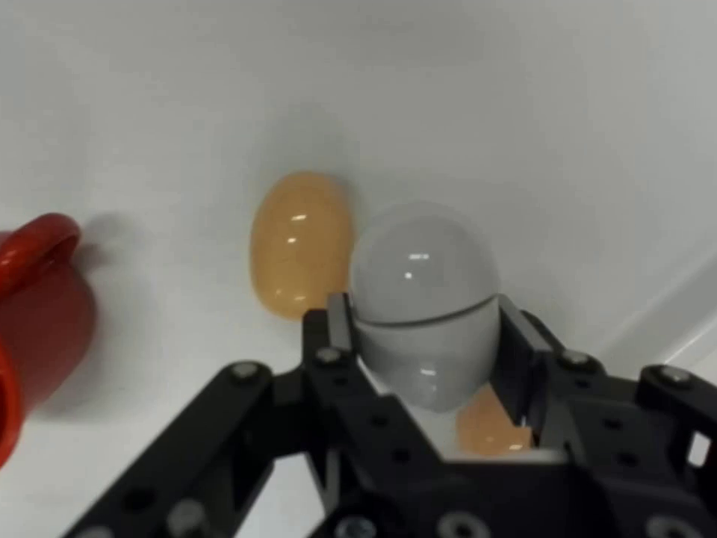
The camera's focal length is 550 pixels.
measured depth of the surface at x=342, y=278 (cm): 22.8
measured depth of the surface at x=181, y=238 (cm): 25.3
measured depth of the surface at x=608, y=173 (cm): 25.2
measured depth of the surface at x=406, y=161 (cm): 24.7
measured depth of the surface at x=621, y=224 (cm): 25.9
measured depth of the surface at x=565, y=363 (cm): 13.0
